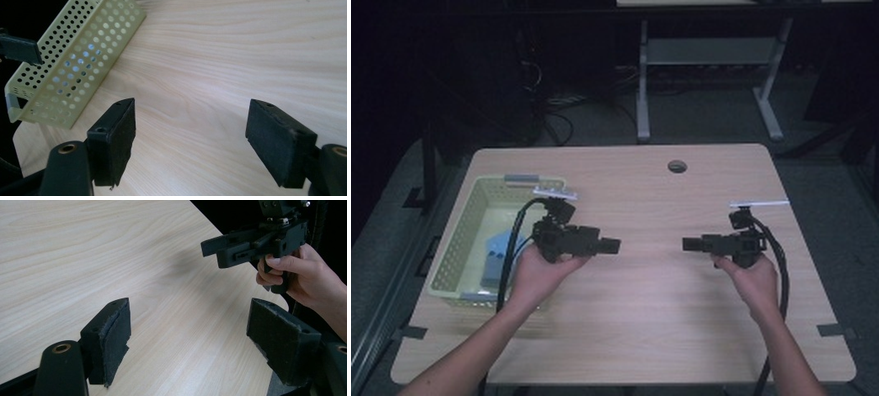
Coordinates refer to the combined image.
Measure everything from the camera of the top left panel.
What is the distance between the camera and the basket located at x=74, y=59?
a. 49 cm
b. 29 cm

b

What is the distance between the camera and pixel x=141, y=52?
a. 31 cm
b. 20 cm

a

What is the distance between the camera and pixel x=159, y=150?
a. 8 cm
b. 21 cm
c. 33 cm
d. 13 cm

b

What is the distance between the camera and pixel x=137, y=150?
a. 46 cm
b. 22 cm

b

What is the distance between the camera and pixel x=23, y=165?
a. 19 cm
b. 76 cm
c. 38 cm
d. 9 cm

c

